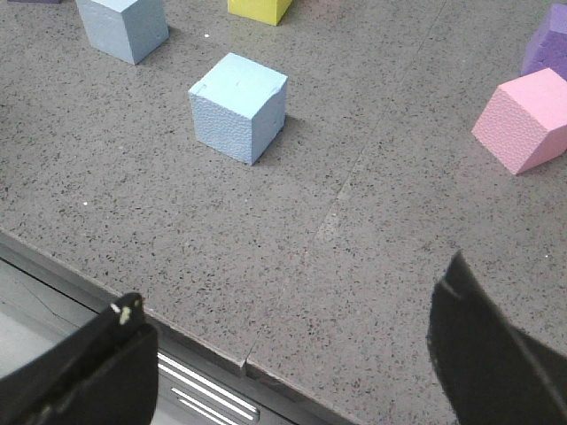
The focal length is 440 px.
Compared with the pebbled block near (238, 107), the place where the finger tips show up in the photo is lower.
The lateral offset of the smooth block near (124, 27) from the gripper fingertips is 15.5 centimetres to the left.
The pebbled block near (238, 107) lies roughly 25.6 centimetres from the fingertips.
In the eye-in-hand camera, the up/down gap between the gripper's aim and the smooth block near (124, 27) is 8.0 centimetres up.
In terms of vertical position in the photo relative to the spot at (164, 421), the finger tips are further up.
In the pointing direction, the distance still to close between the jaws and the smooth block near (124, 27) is 35.4 centimetres.
